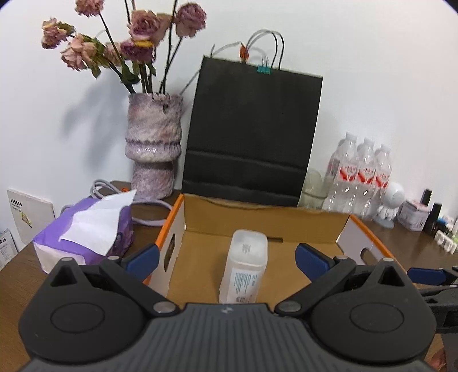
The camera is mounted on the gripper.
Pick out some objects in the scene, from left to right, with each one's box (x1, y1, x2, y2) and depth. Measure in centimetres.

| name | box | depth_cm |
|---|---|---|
| purple tissue pack | [33, 197, 133, 273] | 17.9 |
| dried pink rose | [61, 34, 96, 71] | 24.3 |
| gray cable | [61, 179, 173, 227] | 42.3 |
| dried pink rose | [103, 42, 121, 66] | 31.8 |
| dried pink rose | [120, 39, 153, 63] | 27.4 |
| stone vase | [125, 93, 183, 201] | 40.5 |
| dried pink rose | [128, 10, 161, 41] | 24.5 |
| cardboard box | [145, 194, 393, 309] | 35.0 |
| dried pink rose | [174, 3, 206, 37] | 27.0 |
| black paper bag | [182, 57, 322, 206] | 40.9 |
| white plastic bottle | [219, 229, 268, 304] | 20.7 |
| clear water bottle | [323, 132, 358, 213] | 47.5 |
| clear water bottle | [352, 138, 377, 217] | 47.7 |
| white plastic bottle | [370, 144, 392, 211] | 47.4 |

